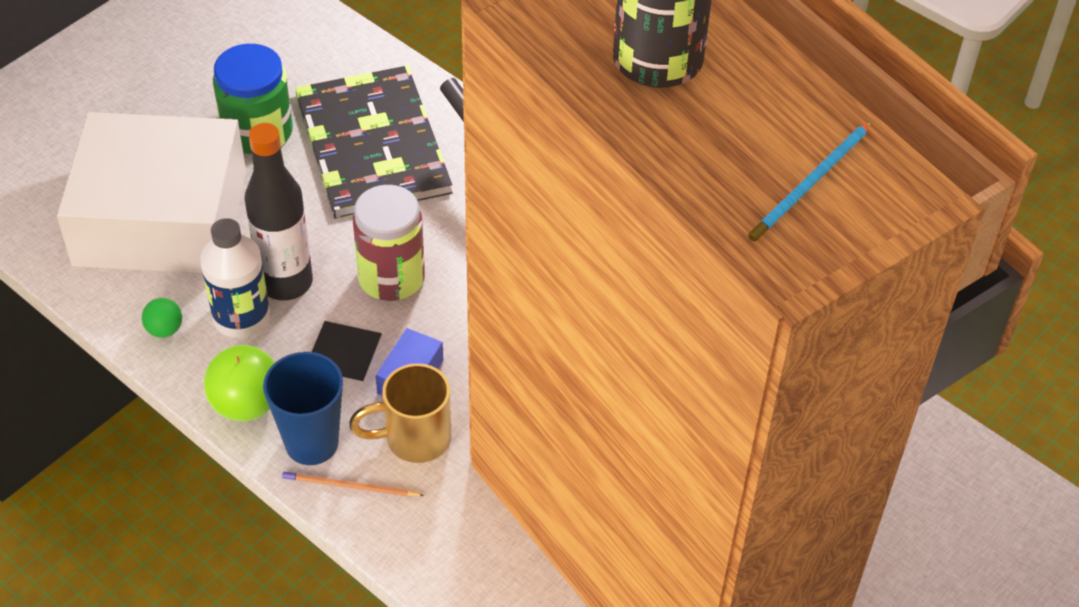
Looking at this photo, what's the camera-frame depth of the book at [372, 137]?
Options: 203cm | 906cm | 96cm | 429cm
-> 203cm
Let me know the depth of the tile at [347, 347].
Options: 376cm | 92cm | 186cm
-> 186cm
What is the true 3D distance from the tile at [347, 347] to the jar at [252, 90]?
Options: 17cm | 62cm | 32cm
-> 32cm
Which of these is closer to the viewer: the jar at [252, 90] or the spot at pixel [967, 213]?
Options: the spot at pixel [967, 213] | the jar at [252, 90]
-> the spot at pixel [967, 213]
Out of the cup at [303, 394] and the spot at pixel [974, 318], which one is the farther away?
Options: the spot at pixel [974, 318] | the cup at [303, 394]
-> the cup at [303, 394]
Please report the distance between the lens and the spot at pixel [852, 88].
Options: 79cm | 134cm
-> 134cm
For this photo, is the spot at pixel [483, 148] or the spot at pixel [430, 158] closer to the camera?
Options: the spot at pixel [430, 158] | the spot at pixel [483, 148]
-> the spot at pixel [483, 148]
